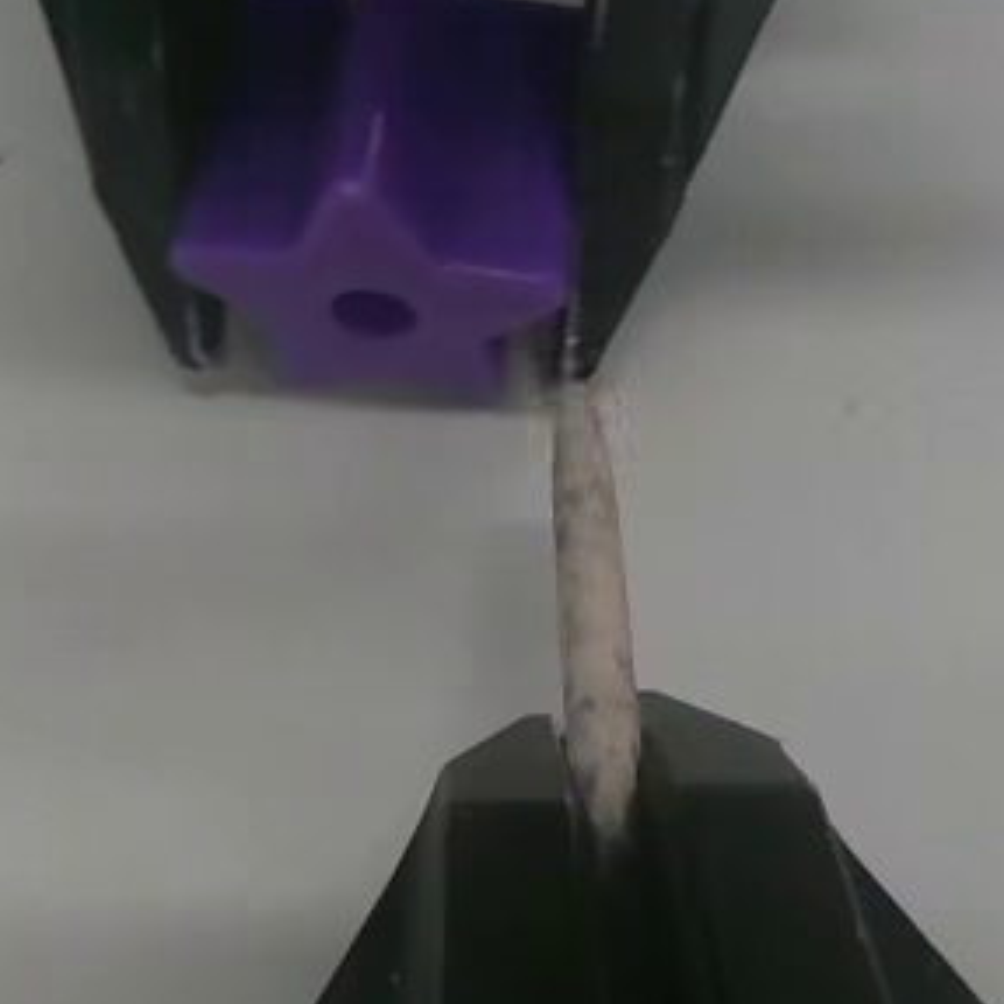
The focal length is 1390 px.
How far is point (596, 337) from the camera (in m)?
0.123
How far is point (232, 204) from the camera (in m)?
0.114
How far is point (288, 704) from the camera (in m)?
0.119
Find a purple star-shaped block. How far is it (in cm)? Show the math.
Position in the image: (376, 211)
Endpoints: (222, 102), (575, 216)
Size in the image = sqrt((575 - 222)^2 + (216 - 102)^2) = 371 px
Physical size ≈ 3.1 cm
Distance from the camera = focal length * physical size / size in the image = 1390 * 3.1 / 371 = 11.6 cm
